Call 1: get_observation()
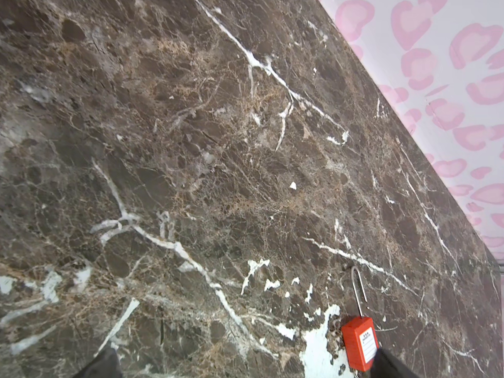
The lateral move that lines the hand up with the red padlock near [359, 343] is 138 millimetres right.
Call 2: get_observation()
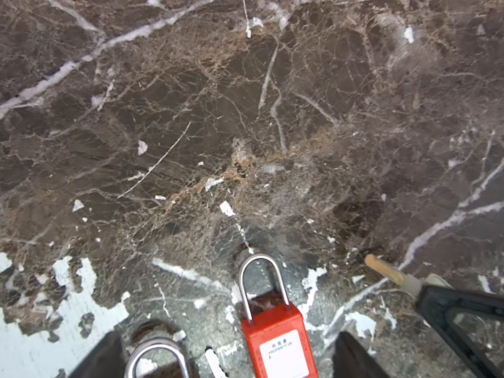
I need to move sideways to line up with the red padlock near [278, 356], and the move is 36 millimetres right.
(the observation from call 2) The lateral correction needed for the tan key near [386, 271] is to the right.
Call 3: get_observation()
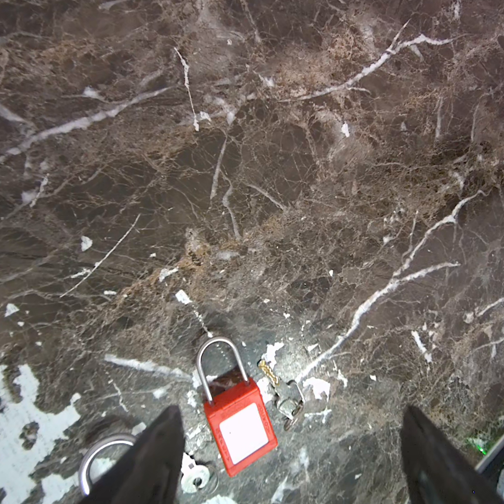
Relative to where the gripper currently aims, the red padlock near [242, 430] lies 31 millimetres left and 114 millimetres down.
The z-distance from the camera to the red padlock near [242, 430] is 213 millimetres.
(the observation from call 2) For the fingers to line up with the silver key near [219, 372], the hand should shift 2 millimetres left.
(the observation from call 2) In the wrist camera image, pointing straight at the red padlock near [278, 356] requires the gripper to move down.
